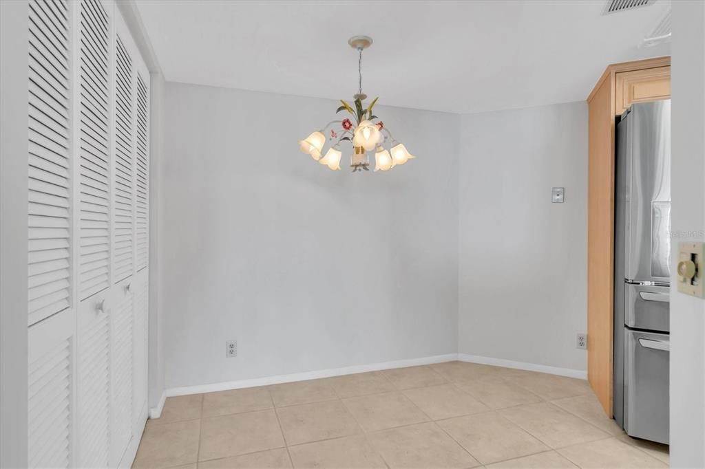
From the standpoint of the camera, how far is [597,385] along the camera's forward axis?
3.02 meters

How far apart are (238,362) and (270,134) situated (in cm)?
174

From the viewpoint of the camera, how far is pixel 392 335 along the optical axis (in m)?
3.61

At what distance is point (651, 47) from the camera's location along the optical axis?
2.42 metres

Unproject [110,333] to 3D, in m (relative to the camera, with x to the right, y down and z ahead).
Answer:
(-0.98, 0.40, 1.70)

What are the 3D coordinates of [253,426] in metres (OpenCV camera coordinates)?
(-0.60, 1.17, 2.54)

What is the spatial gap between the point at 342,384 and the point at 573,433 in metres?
1.58

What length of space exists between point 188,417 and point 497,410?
2.01m

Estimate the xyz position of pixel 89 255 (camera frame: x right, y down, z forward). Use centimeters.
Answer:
(-91, 7, 145)

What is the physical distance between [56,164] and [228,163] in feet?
6.53

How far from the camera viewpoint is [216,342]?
10.1ft

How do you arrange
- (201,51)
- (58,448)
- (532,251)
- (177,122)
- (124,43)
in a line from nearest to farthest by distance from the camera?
(58,448) → (124,43) → (201,51) → (177,122) → (532,251)

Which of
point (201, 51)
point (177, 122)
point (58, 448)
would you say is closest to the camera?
point (58, 448)

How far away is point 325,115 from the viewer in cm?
335

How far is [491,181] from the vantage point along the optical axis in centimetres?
371

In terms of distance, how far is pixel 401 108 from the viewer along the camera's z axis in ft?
11.8

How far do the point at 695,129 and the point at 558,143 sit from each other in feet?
9.75

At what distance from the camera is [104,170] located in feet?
5.28

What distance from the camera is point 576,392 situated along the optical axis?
10.2ft

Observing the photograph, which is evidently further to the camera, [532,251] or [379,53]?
[532,251]

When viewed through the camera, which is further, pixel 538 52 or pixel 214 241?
pixel 214 241

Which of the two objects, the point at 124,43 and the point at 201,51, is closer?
the point at 124,43

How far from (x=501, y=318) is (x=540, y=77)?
1996 mm
